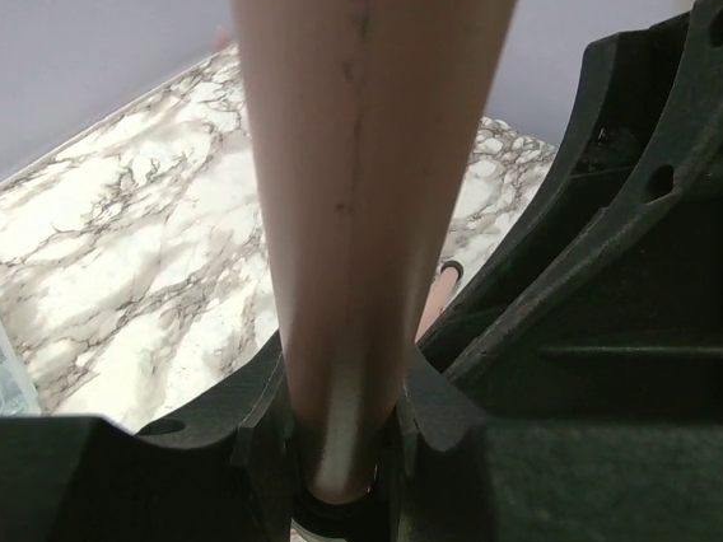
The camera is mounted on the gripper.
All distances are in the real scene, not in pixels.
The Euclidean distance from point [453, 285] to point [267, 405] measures 14.9 inches.
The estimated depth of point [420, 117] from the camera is 1.7 inches.
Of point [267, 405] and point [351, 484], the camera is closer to point [267, 405].
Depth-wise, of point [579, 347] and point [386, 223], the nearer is point [386, 223].
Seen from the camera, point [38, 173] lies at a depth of 19.7 inches.
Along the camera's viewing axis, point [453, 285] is 17.7 inches out.
